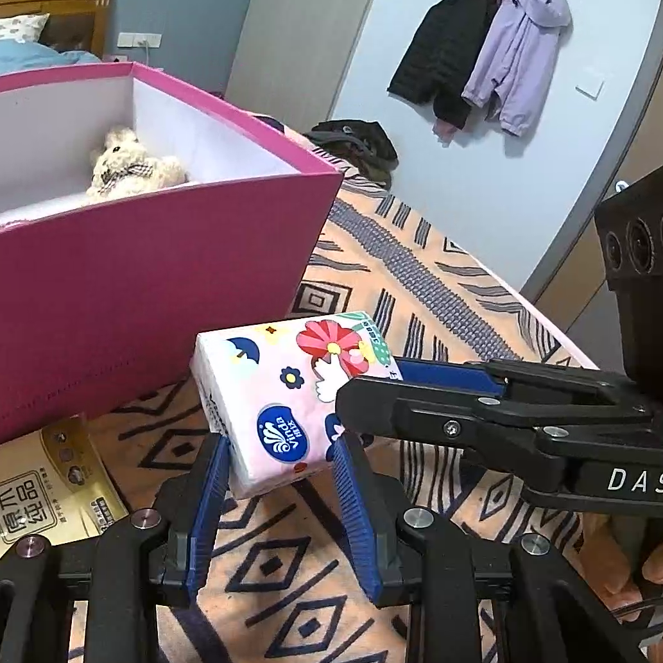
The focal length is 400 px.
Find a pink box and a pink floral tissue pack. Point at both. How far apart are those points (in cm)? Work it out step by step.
Pink box: at (61, 312), depth ≈ 11.1 cm
Pink floral tissue pack: at (267, 382), depth ≈ 12.4 cm
Offset in the image plane ≈ 6.9 cm
Depth offset = 12.4 − 11.1 = 1.3 cm
Total distance = √(offset in the image plane² + depth offset²) = √(6.9² + 1.3²) = 7.0 cm
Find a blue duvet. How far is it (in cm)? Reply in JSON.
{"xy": [4, 63], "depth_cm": 90.9}
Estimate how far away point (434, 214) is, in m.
1.440
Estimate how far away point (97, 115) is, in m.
0.263
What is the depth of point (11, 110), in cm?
20.7
